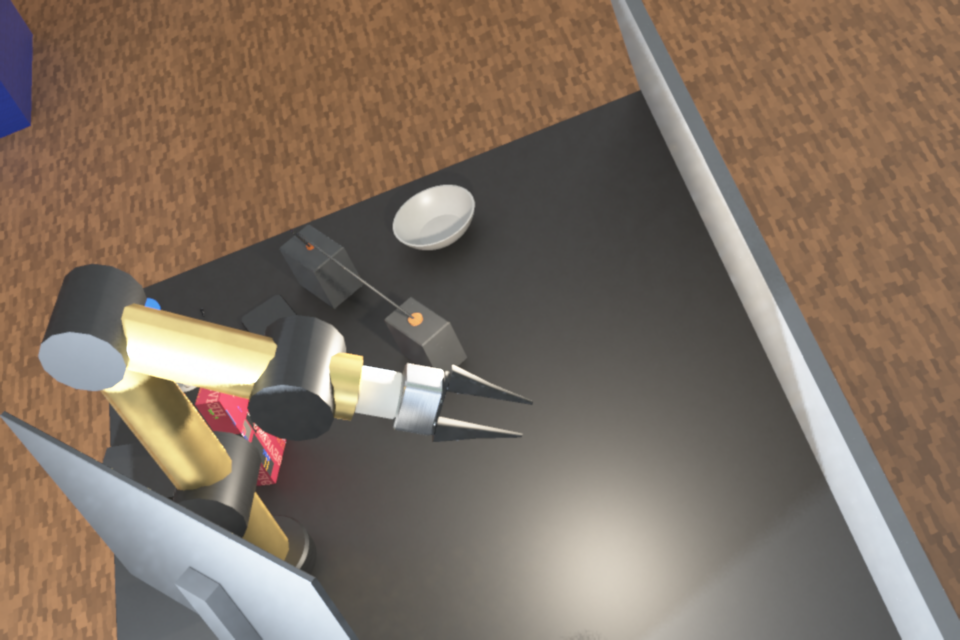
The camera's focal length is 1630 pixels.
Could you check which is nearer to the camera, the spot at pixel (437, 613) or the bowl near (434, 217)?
spot at pixel (437, 613)
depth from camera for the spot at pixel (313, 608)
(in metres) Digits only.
1.67
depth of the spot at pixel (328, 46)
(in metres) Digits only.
4.74
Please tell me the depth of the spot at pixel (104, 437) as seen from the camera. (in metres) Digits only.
3.90
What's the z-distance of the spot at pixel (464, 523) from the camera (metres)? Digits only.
2.17
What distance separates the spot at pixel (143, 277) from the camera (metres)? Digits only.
4.28
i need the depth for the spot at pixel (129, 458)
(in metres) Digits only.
2.34
